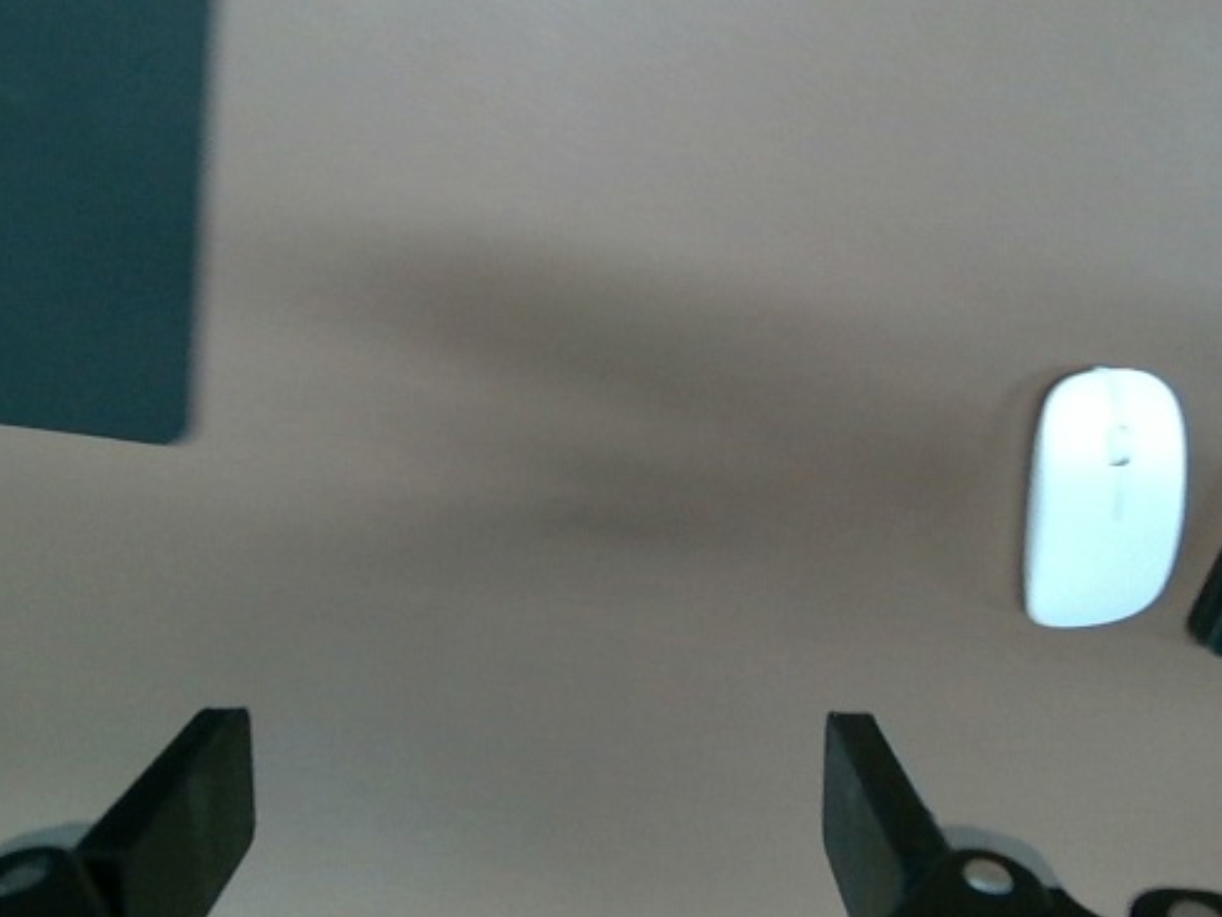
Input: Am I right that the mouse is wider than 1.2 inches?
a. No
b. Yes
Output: b.
